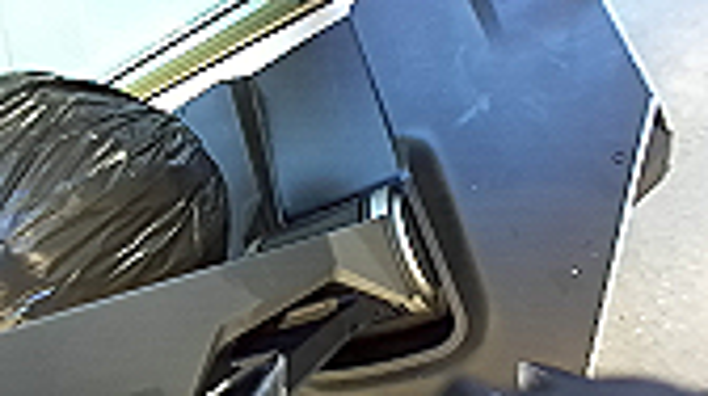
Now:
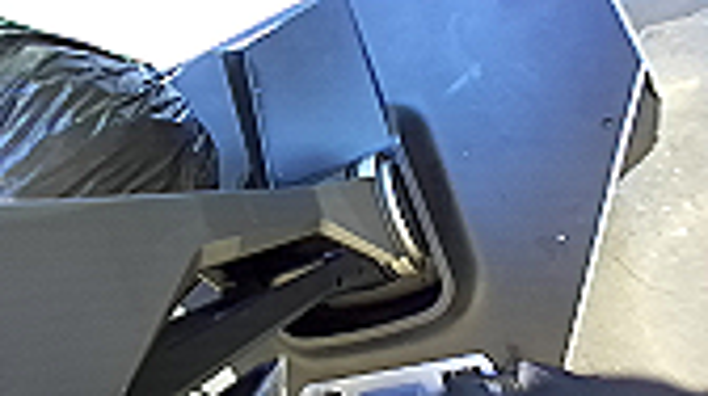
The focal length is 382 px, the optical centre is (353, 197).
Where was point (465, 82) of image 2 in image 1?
[474, 114]
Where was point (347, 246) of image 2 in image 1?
[362, 292]
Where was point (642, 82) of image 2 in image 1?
[653, 118]
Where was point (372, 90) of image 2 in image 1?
[381, 120]
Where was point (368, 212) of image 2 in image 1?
[381, 253]
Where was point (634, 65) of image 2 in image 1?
[644, 101]
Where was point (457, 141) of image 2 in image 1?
[467, 174]
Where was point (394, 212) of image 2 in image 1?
[406, 253]
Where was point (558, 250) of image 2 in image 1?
[571, 284]
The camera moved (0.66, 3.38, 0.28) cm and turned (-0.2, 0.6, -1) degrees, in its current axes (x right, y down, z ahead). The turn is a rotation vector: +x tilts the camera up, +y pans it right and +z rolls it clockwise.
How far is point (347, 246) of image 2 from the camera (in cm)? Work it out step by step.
Match in image 1: (362, 292)
Lens distortion: small
With the camera's turn undone = (362, 292) rotated by (0.2, -0.6, 1) degrees = (356, 291)
Disparity in y = 291 − 246 = 45 px
Pixels from centre = 291 − 197 = 94 px
Depth = (focal length × move down − pixels from centre × move ahead) ÷ disparity = (382 × 3.38 − 94 × 0.28) ÷ 45 = (1291.16 − 26.32) ÷ 45 = 1264.84 ÷ 45 = 28.1 cm
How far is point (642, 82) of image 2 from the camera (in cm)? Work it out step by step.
Match in image 1: (653, 118)
Lens distortion: small
With the camera's turn undone = (653, 118) rotated by (0.2, -0.6, 1) degrees = (648, 122)
Disparity in y = 122 − 82 = 40 px
Pixels from centre = 122 − 197 = -75 px
Depth = (focal length × move down − pixels from centre × move ahead) ÷ disparity = (382 × 3.38 − (-75) × 0.28) ÷ 40 = (1291.16 − (-21)) ÷ 40 = 1312.16 ÷ 40 = 32.8 cm
